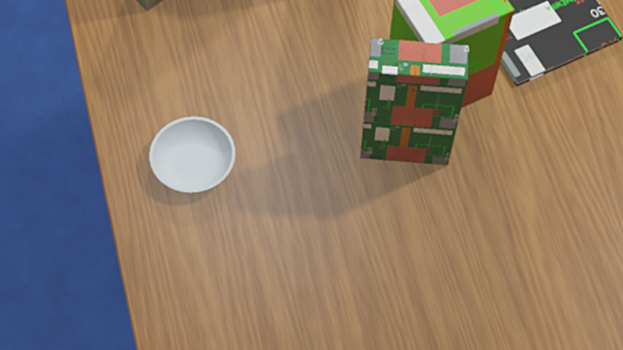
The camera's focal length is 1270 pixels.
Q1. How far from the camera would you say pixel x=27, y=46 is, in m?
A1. 2.42

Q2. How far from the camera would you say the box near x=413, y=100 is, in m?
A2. 1.21

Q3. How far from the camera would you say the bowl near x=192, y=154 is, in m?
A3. 1.32

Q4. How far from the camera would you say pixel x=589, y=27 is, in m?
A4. 1.39

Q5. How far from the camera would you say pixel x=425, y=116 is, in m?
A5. 1.23

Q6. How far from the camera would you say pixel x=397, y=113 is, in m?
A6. 1.23

